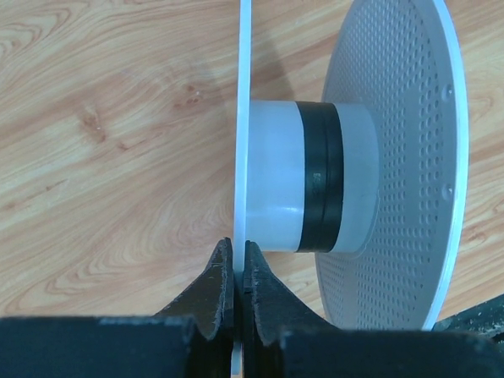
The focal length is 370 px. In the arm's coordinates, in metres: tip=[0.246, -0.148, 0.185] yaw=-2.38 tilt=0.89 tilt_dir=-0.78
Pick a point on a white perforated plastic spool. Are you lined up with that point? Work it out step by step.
White perforated plastic spool: at (396, 72)
Spot straight below the gripper: (244, 225)
Gap right in the image ≈ 0.063 m
Gap up in the image ≈ 0.073 m
Image right, in the arm's axes = (cos(yaw), sin(yaw)) = (cos(-2.38), sin(-2.38)) = (-0.724, -0.690)
Image up, in the arm's axes = (-sin(yaw), cos(yaw)) = (0.690, -0.724)
Move = gap right × image right + gap up × image up = 0.063 × (-0.724, -0.690) + 0.073 × (0.690, -0.724) = (0.005, -0.096) m
Target = tip + move = (0.246, -0.148) + (0.005, -0.096) = (0.251, -0.244) m
Length of the move = √(0.005² + (-0.096)²) = 0.096 m
Lined up (within 0.02 m)? 0.096 ≥ 0.02, so no
